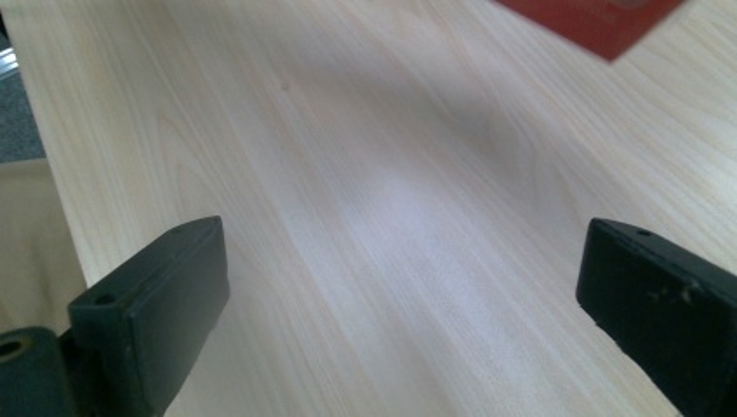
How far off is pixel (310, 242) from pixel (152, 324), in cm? About 14.6cm.
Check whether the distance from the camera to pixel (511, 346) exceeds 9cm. Yes.
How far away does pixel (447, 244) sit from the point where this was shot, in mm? About 206mm.
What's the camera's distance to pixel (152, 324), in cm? About 6.3cm.
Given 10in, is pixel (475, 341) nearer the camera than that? Yes.
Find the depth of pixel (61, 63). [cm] About 25.9cm.
